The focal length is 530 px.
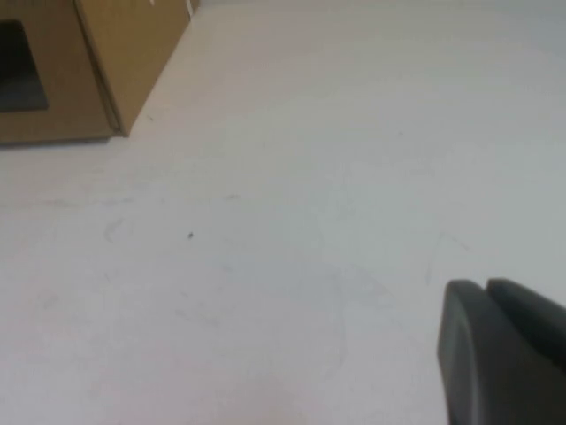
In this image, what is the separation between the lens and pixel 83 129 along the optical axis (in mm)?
490

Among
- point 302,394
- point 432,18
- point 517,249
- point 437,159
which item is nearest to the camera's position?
point 302,394

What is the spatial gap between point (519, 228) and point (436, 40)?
343mm

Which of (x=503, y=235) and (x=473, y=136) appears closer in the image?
(x=503, y=235)

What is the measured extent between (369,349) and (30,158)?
36.0 cm

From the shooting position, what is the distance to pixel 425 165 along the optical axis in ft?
1.432

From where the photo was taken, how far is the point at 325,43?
65.1 cm

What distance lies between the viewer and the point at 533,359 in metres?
0.081

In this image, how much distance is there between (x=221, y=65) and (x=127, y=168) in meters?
0.221

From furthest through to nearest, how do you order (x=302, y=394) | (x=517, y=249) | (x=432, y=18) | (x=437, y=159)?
(x=432, y=18) → (x=437, y=159) → (x=517, y=249) → (x=302, y=394)

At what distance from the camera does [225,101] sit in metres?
0.553

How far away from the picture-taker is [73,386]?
0.296 m

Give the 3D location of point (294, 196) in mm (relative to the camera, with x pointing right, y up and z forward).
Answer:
(14, 18, 417)

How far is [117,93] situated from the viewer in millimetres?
481

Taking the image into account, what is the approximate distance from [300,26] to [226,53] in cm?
11.7

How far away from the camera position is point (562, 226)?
36.7 centimetres

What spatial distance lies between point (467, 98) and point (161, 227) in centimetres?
31.9

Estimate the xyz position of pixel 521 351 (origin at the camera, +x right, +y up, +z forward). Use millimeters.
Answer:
(38, -21, 83)

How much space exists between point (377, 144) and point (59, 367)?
304 mm

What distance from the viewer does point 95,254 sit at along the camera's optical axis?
0.381m

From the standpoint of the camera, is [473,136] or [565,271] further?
[473,136]

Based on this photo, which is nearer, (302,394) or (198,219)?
(302,394)

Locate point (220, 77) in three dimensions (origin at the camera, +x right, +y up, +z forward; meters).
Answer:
(-0.062, 0.158, 0.600)
